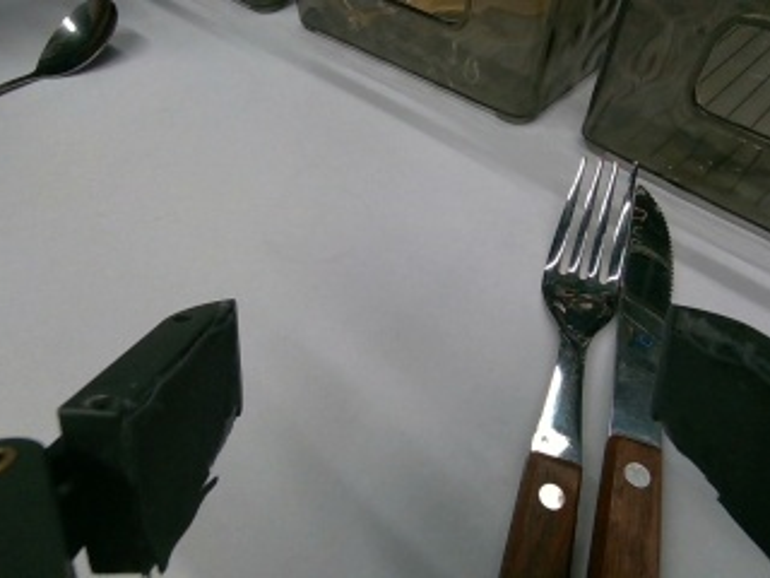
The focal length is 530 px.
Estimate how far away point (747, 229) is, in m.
0.18
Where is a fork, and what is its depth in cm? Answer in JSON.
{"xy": [581, 282], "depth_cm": 16.7}
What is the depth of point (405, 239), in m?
0.18
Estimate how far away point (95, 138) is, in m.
0.23
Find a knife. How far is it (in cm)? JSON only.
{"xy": [626, 523], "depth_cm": 11.6}
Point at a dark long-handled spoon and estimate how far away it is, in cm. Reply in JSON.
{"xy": [80, 37], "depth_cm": 25.6}
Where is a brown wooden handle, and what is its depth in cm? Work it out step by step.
Position in the image: (542, 535)
Opposite edges: (512, 514), (574, 524)
Span in the image = sqrt((574 - 512)^2 + (524 - 514)^2) = 63 px
Real span ≈ 1.4 cm
Depth = focal length * real span / span in the image = 530 * 1.4 / 63 = 11.8 cm
